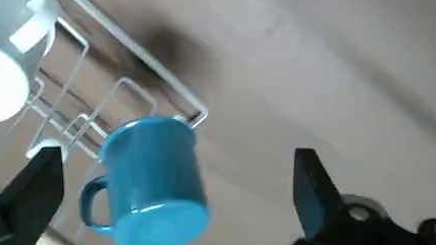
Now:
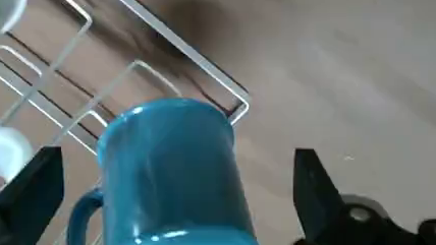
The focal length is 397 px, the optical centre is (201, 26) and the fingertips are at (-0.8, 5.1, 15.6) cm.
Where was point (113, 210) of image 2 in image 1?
[115, 192]
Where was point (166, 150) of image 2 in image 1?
[150, 152]
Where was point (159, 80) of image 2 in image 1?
[140, 94]
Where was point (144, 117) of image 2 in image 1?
[134, 130]
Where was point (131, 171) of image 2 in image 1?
[126, 166]
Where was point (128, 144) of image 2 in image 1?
[123, 148]
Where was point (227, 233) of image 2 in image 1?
[191, 204]
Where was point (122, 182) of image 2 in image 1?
[120, 173]
